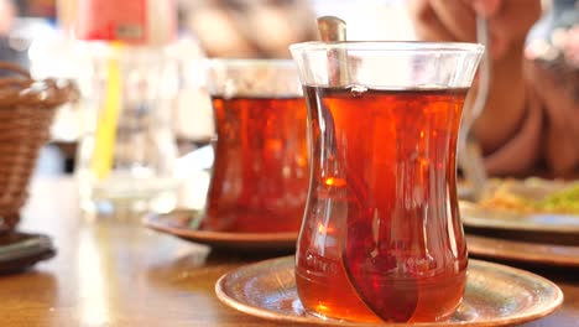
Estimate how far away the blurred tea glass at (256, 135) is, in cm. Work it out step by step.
Opposite edges: (258, 60), (256, 232)
True size ≈ 7.1 cm
Apparent size = √((258 − 256)² + (232 − 60)²) = 172 px
Focal length ≈ 1300 px
Distance from the camera = focal length × true size ÷ apparent size = 1300 × 7.1 ÷ 172 = 53.7 cm
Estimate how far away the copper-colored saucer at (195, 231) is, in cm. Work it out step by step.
Opposite edges: (145, 215), (294, 248)
True size ≈ 6.0 cm
Apparent size = √((294 − 145)² + (248 − 215)²) = 153 px
Distance from the camera = focal length × true size ÷ apparent size = 1300 × 6.0 ÷ 153 = 51.0 cm
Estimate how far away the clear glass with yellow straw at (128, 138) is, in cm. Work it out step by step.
Opposite edges: (126, 44), (125, 213)
True size ≈ 9.4 cm
Apparent size = √((126 − 125)² + (213 − 44)²) = 169 px
Distance from the camera = focal length × true size ÷ apparent size = 1300 × 9.4 ÷ 169 = 72.3 cm
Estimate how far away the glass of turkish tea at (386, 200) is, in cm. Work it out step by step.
Opposite edges: (386, 41), (386, 321)
True size ≈ 8.6 cm
Apparent size = 321 − 41 = 280 px
Distance from the camera = focal length × true size ÷ apparent size = 1300 × 8.6 ÷ 280 = 39.9 cm
